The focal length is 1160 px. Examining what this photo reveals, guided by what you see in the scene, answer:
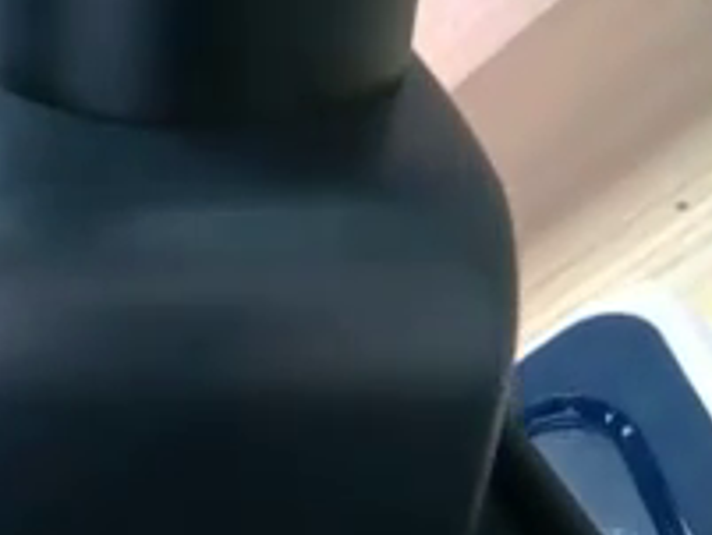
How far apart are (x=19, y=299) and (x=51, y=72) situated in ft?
0.050

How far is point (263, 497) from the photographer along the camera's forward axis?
71 mm

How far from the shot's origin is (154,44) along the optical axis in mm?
68

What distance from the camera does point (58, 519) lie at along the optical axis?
69 mm

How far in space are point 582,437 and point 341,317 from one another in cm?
8.6

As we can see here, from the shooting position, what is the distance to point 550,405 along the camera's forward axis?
6.08 inches

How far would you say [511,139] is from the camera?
0.386 metres

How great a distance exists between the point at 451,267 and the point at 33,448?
0.086 feet

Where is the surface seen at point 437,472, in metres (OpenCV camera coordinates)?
(0.005, 0.012, 0.072)

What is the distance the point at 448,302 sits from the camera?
0.069m

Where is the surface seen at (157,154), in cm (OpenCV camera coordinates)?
(-1.2, -0.7, 6.9)

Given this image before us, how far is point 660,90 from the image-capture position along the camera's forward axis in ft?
1.119

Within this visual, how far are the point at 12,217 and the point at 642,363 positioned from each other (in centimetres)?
9.9

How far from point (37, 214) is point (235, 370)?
0.047ft

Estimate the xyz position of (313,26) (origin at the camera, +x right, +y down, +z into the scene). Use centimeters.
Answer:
(-0.3, -1.4, 7.0)

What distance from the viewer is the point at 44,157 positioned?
0.221 feet

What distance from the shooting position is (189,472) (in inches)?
2.71
